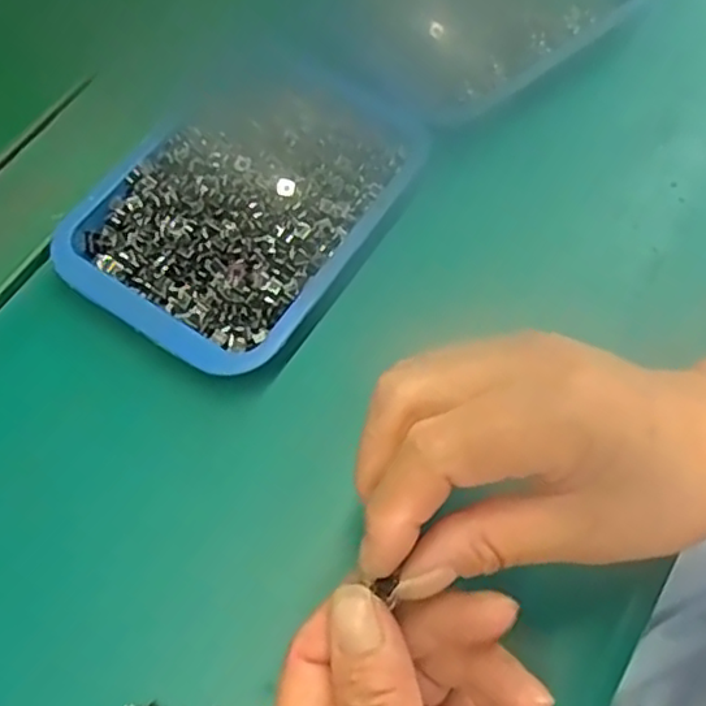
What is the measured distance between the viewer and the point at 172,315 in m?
0.321

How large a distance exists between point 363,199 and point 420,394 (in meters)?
0.150

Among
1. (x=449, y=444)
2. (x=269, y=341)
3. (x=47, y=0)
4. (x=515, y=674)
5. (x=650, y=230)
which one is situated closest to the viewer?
(x=449, y=444)

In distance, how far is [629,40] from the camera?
38.5cm

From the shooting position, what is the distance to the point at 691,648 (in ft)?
1.309

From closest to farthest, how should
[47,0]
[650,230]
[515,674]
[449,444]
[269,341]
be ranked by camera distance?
1. [449,444]
2. [515,674]
3. [269,341]
4. [650,230]
5. [47,0]

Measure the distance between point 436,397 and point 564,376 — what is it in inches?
1.40

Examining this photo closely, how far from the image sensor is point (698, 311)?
0.340 meters

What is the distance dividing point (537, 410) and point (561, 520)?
0.110 feet

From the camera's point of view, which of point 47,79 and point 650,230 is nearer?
point 650,230

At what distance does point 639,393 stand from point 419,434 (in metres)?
0.063

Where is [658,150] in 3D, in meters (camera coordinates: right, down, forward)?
(0.151, -0.100, 0.365)

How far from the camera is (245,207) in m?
0.325

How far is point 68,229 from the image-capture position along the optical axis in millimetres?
339

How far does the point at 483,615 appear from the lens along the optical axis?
8.50 inches

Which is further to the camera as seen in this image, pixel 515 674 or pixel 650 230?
pixel 650 230

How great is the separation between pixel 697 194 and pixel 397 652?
26.8 centimetres

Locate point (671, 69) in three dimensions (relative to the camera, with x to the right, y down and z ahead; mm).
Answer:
(167, -148, 385)

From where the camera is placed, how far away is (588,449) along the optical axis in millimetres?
197

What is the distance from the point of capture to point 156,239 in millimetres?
332

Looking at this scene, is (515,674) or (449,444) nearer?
(449,444)

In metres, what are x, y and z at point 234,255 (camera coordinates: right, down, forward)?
(-0.050, -0.041, 0.319)

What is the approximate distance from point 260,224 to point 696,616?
0.316 meters
